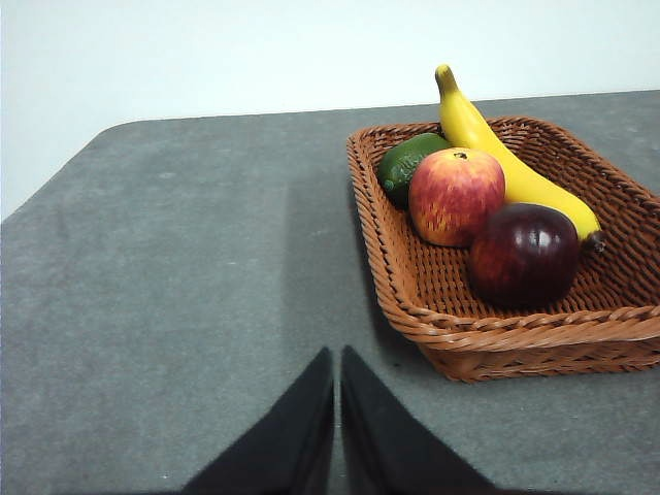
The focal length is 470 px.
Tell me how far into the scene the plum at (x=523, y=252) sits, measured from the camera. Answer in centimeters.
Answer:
26.7 cm
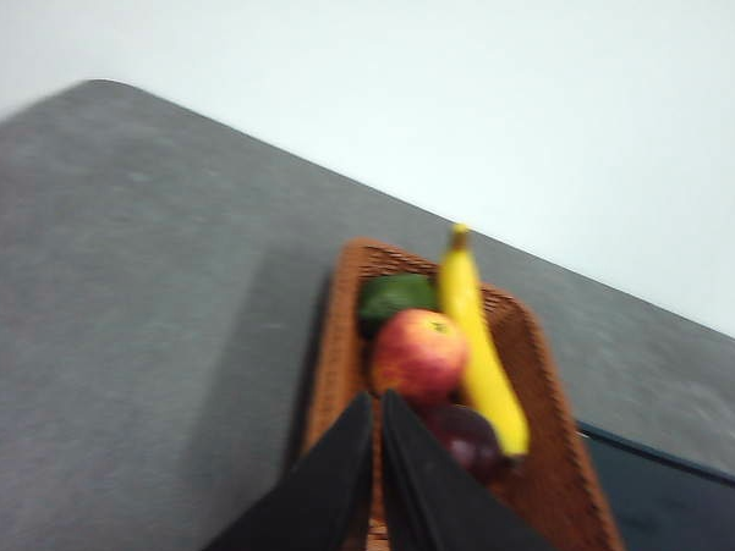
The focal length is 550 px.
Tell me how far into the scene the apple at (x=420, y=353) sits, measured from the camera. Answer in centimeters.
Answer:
38.0 cm
